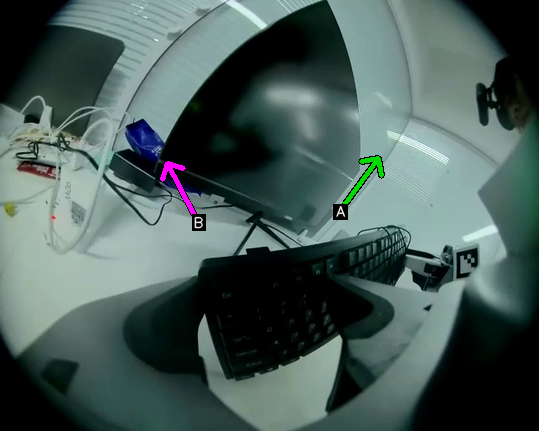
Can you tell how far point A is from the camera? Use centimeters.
75.3 centimetres.
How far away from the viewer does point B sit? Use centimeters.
11.2 centimetres.
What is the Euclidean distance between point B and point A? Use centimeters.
120.7 centimetres.
